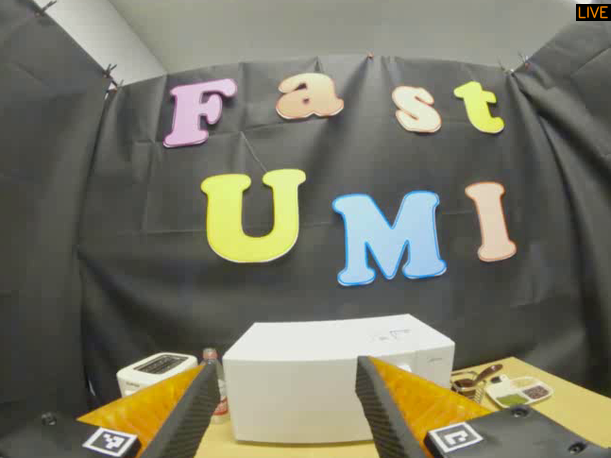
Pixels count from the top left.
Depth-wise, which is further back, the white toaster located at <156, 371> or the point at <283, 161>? The point at <283, 161>.
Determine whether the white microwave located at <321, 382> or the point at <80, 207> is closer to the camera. The white microwave located at <321, 382>.
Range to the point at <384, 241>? 94.8cm.
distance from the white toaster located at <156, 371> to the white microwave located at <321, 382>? 39.2cm.
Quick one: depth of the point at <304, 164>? 100.2cm.
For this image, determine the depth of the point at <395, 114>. 105.3cm.
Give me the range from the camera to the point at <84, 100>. 93.6cm.
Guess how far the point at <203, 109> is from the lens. 108.5cm.
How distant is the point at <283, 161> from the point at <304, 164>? 7.2cm.
